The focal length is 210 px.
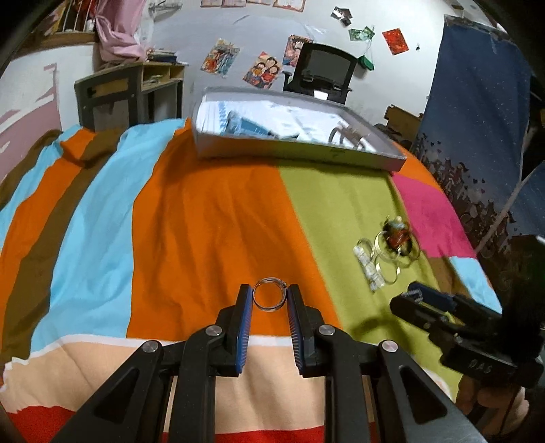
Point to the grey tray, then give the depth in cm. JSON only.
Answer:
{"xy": [296, 152], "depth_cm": 25.7}

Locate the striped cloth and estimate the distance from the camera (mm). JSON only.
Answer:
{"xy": [211, 218], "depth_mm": 210}

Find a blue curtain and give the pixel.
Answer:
[477, 112]

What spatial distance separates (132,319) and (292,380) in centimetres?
15.4

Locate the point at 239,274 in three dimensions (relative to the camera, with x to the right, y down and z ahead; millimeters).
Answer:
(-26, 33, 185)

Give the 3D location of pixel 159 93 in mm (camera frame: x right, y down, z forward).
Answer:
(-1065, -1402, 1483)

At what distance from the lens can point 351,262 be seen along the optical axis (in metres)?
0.224

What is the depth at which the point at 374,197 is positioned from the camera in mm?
292

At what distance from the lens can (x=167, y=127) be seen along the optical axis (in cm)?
44.8

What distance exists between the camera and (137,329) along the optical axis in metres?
0.152

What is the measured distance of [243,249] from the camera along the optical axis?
7.71 inches

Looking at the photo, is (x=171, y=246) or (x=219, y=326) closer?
(x=219, y=326)

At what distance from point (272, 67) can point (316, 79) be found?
2.011ft

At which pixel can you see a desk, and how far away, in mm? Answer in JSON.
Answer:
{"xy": [129, 92], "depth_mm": 624}

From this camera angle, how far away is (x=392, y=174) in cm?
33.2

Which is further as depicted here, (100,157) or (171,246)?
(100,157)

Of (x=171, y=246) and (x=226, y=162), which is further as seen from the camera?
(x=226, y=162)

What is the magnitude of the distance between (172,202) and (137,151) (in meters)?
0.214

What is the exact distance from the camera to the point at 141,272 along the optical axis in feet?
0.619

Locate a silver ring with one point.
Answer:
[270,298]

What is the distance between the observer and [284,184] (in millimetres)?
244

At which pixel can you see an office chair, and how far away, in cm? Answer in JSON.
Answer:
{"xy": [320, 73], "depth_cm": 122.7}

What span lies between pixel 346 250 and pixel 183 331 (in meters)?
0.190
